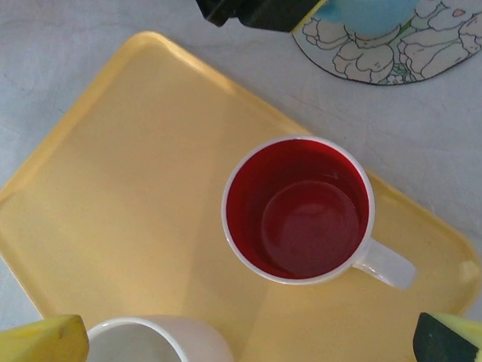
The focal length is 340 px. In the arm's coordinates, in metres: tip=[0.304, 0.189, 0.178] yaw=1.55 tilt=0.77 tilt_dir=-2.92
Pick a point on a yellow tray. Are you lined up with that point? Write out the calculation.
Yellow tray: at (105, 225)
Going straight down, the gripper lands at: (301, 313)
Offset right in the image: about -0.179 m
Offset up in the image: about 0.078 m
Image right, in the arm's axes = (cos(yaw), sin(yaw)) = (cos(1.55), sin(1.55)) = (0.021, 1.000)
Image up, in the arm's axes = (-sin(yaw), cos(yaw)) = (-1.000, 0.021)
Move = offset right * image right + offset up * image up = -0.179 * (0.021, 1.000) + 0.078 * (-1.000, 0.021) = (-0.082, -0.177) m
Goal = tip + move = (0.304, 0.189) + (-0.082, -0.177) = (0.222, 0.012) m
Length of the move = sqrt((-0.082)^2 + (-0.177)^2) = 0.195 m
Lined up (within 0.02 m)? 0.195 >= 0.02, so no
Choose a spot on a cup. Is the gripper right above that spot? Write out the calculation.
Cup: at (297, 204)
Going straight down, the gripper lands at: (301, 313)
Offset right in the image: about 0.001 m
Offset up in the image: about 0.080 m
Image right, in the arm's axes = (cos(yaw), sin(yaw)) = (cos(1.55), sin(1.55)) = (0.021, 1.000)
Image up, in the arm's axes = (-sin(yaw), cos(yaw)) = (-1.000, 0.021)
Move = offset right * image right + offset up * image up = 0.001 * (0.021, 1.000) + 0.080 * (-1.000, 0.021) = (-0.080, 0.003) m
Goal = tip + move = (0.304, 0.189) + (-0.080, 0.003) = (0.224, 0.192) m
Length of the move = sqrt((-0.080)^2 + 0.003^2) = 0.080 m
Lined up (within 0.02 m)? 0.080 >= 0.02, so no
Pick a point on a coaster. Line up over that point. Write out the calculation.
Coaster: at (447, 31)
Going straight down, the gripper lands at: (301, 313)
Offset right in the image: about 0.129 m
Offset up in the image: about 0.216 m
Image right, in the arm's axes = (cos(yaw), sin(yaw)) = (cos(1.55), sin(1.55)) = (0.021, 1.000)
Image up, in the arm's axes = (-sin(yaw), cos(yaw)) = (-1.000, 0.021)
Move = offset right * image right + offset up * image up = 0.129 * (0.021, 1.000) + 0.216 * (-1.000, 0.021) = (-0.213, 0.134) m
Goal = tip + move = (0.304, 0.189) + (-0.213, 0.134) = (0.091, 0.323) m
Length of the move = sqrt((-0.213)^2 + 0.134^2) = 0.252 m
Lined up before the move (within 0.02 m)? 0.252 >= 0.02, so no
